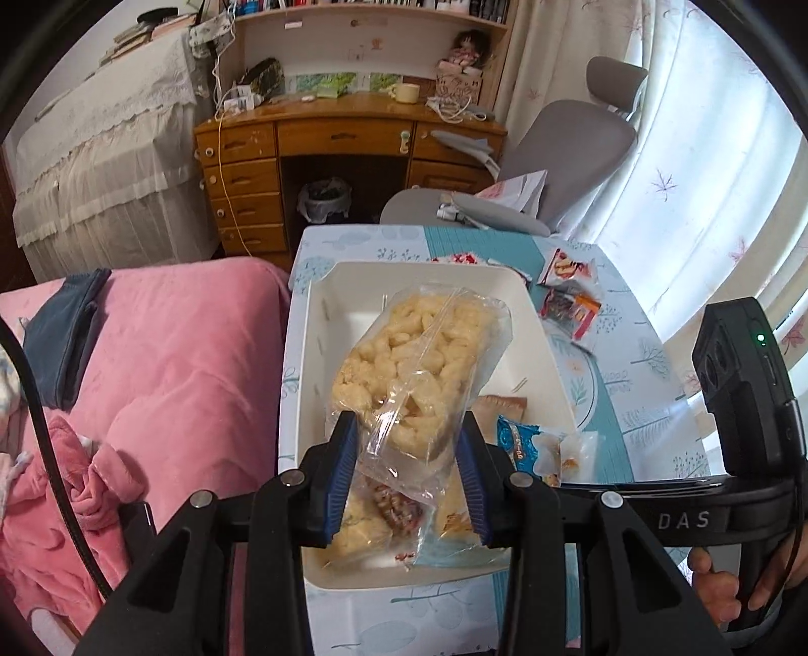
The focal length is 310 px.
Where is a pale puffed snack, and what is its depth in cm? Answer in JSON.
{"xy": [410, 377], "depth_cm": 12.2}
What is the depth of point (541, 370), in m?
0.31
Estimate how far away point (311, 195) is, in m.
1.39
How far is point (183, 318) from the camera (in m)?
0.51
